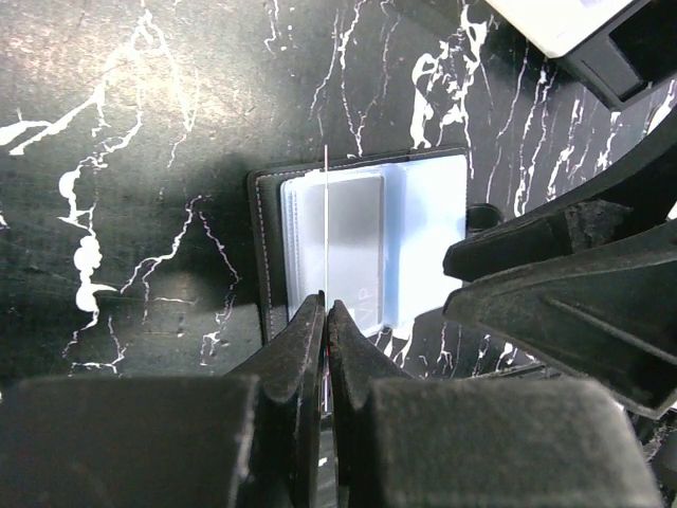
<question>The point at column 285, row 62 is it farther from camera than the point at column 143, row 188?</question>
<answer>Yes.</answer>
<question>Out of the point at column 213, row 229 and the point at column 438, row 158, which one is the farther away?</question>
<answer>The more distant is the point at column 438, row 158.</answer>
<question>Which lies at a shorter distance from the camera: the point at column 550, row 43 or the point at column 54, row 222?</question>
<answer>The point at column 54, row 222 is closest.</answer>
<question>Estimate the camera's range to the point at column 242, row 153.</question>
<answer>Roughly 7.0 in from the viewpoint.</answer>
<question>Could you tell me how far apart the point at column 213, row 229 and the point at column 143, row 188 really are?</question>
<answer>The distance is about 1.3 in.</answer>
